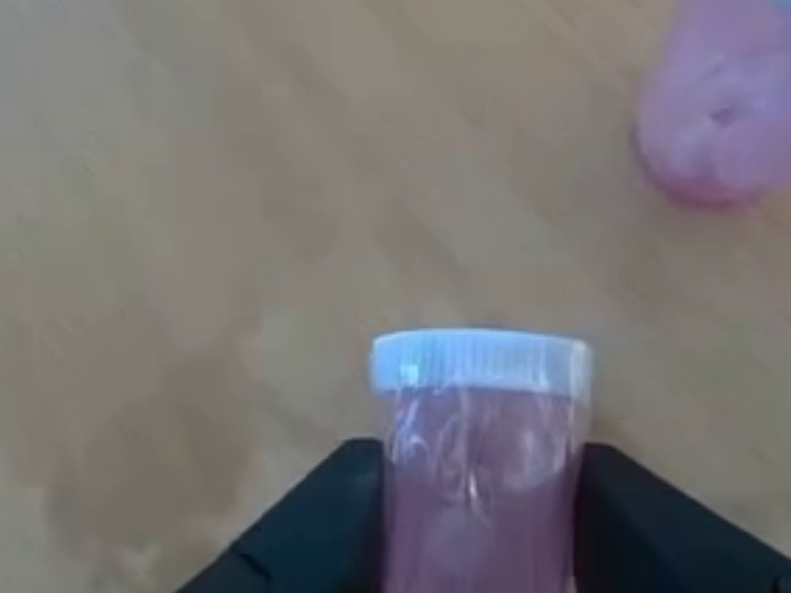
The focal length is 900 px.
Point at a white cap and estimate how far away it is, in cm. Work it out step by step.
Pixel: (477, 363)
Endpoints: (371, 358), (590, 373)
Size in the image = √((590 − 371)² + (373 − 358)²) = 220 px
True size ≈ 2.7 cm
Distance = focal length × true size / size in the image = 900 × 2.7 / 220 = 11.0 cm
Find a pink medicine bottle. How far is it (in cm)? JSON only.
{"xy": [474, 572], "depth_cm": 10.3}
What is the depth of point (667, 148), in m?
0.12
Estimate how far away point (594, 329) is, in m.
0.13
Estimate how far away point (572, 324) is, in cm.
12.7
